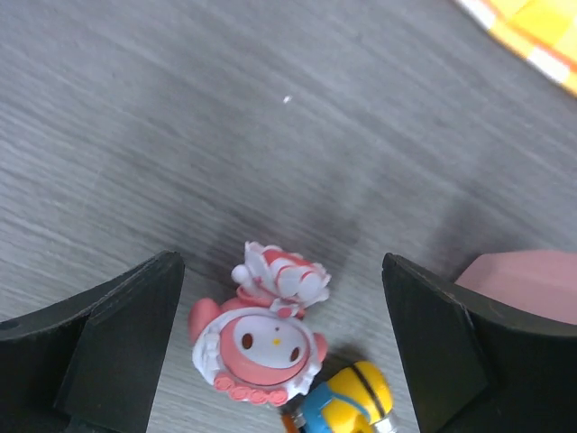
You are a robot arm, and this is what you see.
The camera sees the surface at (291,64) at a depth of 153 millimeters.
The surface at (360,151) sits 165 millimeters from the camera.
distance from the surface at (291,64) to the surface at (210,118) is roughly 42 millimeters
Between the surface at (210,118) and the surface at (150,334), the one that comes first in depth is the surface at (150,334).
